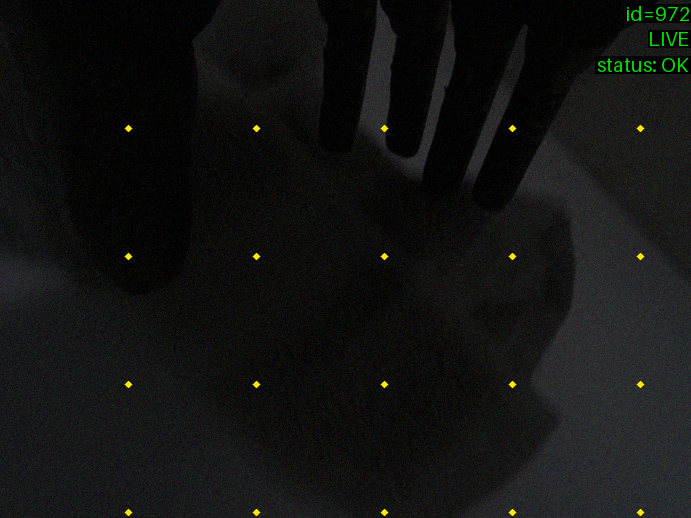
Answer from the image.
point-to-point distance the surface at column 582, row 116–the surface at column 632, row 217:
14 cm
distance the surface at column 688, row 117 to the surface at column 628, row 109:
6 cm
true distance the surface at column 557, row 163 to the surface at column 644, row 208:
12 cm
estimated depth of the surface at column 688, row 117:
45 cm
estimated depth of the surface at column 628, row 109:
48 cm
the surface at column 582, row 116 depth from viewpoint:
51 cm
